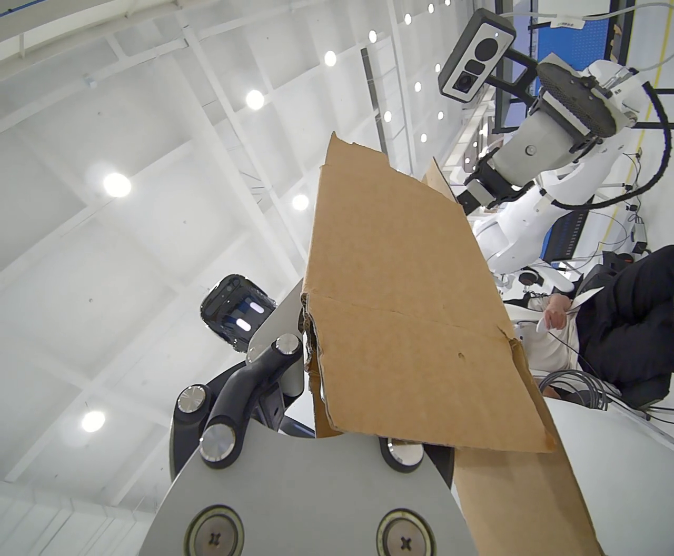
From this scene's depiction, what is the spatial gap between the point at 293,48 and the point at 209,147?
2169 millimetres

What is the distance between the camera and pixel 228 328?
1.959 feet

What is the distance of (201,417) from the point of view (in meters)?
0.069

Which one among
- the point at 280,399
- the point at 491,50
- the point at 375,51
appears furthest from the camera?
the point at 375,51

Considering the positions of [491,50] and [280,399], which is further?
[491,50]

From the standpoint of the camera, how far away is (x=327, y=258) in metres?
0.086

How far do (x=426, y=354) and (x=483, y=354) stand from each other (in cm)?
2.0

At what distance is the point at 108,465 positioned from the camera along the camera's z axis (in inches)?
137.54

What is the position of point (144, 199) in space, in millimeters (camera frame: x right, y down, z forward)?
(-2132, -875, 3086)

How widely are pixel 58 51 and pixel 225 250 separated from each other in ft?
9.012

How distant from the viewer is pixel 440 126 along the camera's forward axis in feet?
20.405

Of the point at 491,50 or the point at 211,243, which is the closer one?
the point at 491,50

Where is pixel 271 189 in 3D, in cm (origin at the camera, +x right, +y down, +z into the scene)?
(-76.2, -129.3, 403.7)

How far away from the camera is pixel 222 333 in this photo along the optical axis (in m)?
0.599

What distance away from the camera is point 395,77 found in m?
5.113

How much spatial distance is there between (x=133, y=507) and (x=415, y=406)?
614.4 centimetres

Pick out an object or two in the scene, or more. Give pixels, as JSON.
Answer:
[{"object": "white tag", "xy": [566, 24]}]

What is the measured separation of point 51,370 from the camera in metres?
2.867
